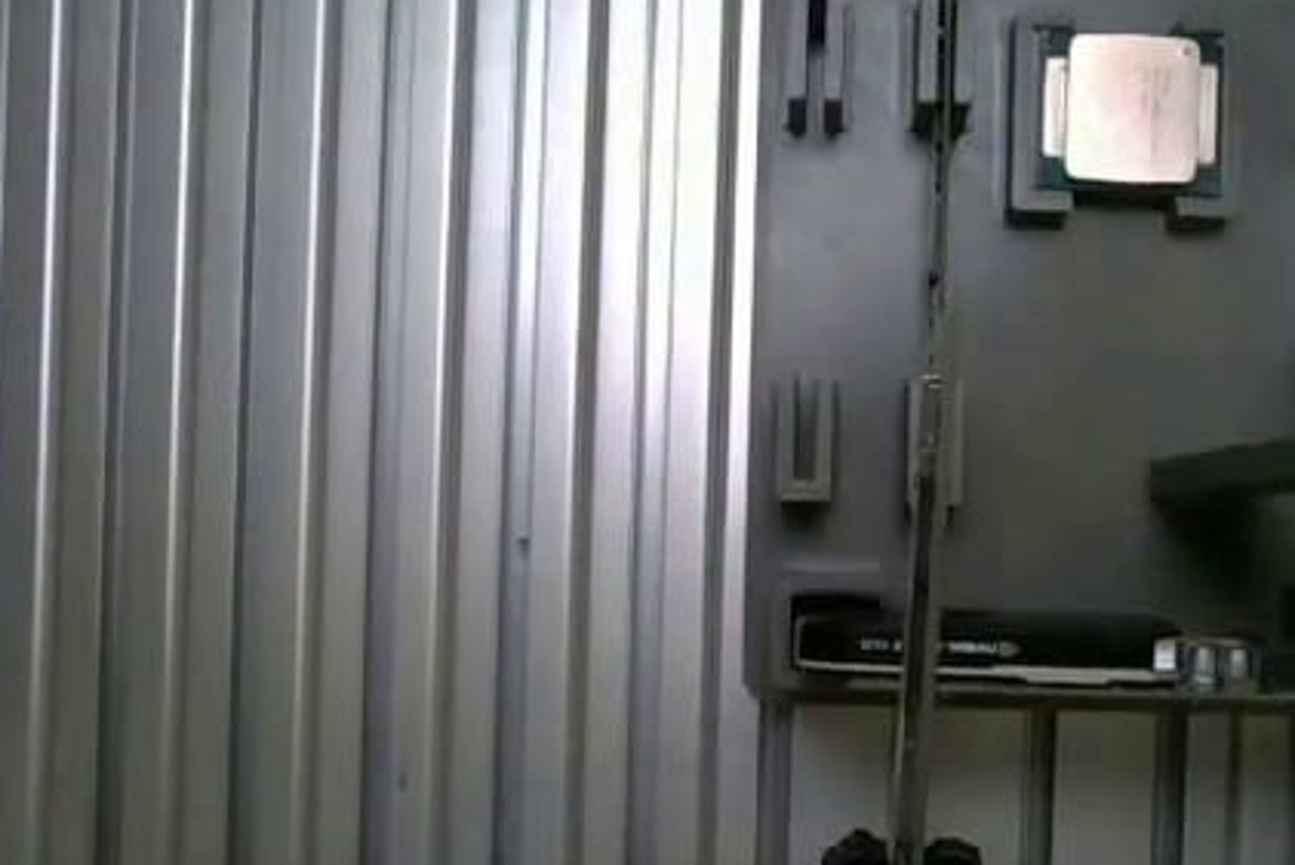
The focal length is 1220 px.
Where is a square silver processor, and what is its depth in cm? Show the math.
Pixel: (1136, 124)
Edges: (1128, 35), (1128, 186)
Apparent size = 186 - 35 = 151 px
True size ~ 4.3 cm
Depth = focal length * true size / apparent size = 1220 * 4.3 / 151 = 34.7 cm
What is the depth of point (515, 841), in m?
0.36
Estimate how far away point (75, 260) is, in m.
0.36
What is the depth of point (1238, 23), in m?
0.35
